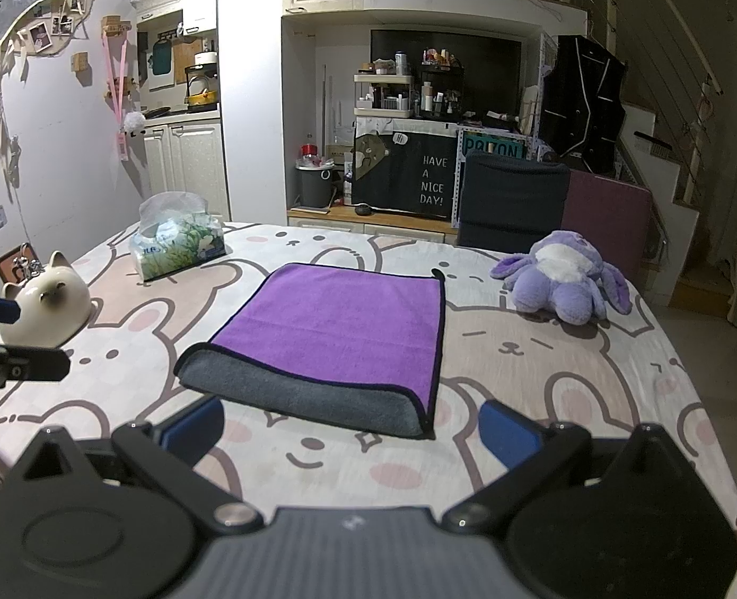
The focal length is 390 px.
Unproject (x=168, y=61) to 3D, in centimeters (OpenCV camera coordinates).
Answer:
(-160.3, -196.4, 248.2)

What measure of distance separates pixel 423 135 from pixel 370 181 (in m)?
0.441

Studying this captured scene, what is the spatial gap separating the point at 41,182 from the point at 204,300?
0.789m

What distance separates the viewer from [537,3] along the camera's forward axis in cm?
145.7

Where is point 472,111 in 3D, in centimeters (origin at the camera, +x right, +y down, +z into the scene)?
(66.7, -119.2, 224.4)

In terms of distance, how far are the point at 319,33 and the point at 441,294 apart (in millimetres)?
2415

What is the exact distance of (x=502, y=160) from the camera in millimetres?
1236

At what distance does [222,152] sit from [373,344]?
7.581 feet

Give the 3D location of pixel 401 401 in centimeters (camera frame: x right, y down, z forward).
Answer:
(3.4, 10.3, 39.2)

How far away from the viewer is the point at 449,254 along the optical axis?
76.5 cm

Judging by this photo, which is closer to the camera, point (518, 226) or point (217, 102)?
point (518, 226)

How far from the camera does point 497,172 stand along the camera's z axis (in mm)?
1251

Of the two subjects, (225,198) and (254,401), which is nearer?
(254,401)

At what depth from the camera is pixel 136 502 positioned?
51 millimetres

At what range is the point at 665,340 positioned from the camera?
0.528 meters

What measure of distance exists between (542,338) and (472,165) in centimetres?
88.5

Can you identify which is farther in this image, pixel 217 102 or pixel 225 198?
pixel 225 198

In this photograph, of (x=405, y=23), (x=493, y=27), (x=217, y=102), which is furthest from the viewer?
(x=217, y=102)

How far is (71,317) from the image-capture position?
490mm

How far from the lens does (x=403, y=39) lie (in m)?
2.105

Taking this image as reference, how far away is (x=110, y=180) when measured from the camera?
108.3cm

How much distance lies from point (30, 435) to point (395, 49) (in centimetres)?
260.6

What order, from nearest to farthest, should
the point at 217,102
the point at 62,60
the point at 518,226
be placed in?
the point at 62,60 < the point at 518,226 < the point at 217,102
